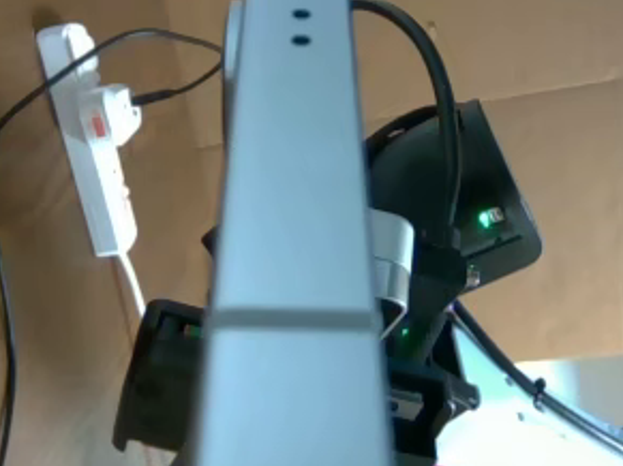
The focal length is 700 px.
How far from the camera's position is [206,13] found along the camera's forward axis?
95.5cm

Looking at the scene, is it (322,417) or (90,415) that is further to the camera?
(90,415)

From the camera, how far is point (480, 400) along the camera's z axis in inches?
12.84

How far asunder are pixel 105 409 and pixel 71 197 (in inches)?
7.24

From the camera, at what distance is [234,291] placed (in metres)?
0.07

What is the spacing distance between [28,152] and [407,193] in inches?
14.32

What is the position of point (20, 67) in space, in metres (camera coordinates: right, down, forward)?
(-0.229, -0.130, 0.526)

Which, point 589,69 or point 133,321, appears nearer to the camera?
point 133,321

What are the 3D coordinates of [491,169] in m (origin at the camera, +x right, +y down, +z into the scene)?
(0.066, -0.024, 0.261)

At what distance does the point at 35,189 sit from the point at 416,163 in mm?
360

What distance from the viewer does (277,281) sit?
73 millimetres

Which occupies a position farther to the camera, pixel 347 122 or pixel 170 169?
pixel 170 169

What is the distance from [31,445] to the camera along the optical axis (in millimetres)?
476

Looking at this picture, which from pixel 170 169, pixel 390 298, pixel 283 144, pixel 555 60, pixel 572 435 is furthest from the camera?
pixel 555 60

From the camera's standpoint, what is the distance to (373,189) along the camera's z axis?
0.27 m

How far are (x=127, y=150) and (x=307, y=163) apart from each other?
0.69m

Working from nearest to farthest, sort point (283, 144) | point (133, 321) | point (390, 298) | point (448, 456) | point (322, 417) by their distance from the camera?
point (322, 417)
point (283, 144)
point (390, 298)
point (448, 456)
point (133, 321)

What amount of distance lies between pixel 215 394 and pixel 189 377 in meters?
0.15

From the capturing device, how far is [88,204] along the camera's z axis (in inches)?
23.66

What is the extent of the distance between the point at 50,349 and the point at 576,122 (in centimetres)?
76.2

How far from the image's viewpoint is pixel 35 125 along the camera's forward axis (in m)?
0.54

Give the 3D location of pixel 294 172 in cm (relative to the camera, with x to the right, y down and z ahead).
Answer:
(-0.2, -0.7, 8.3)

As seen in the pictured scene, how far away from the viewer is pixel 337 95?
0.306 ft
